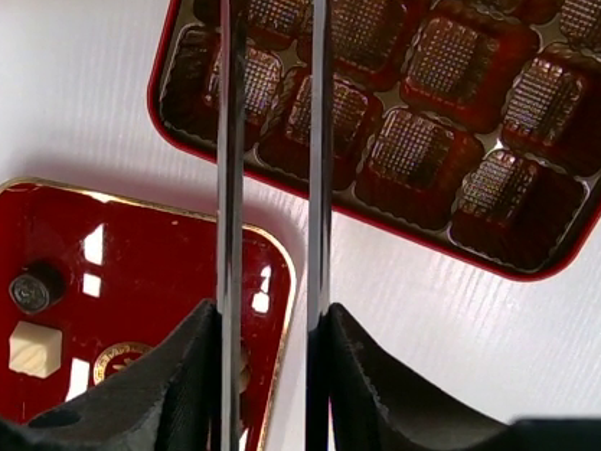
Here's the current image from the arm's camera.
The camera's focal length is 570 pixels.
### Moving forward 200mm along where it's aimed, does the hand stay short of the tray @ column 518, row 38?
No

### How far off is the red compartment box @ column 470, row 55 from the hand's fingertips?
Estimated at 165mm.

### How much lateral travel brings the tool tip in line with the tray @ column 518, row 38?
It comes to 103mm right.

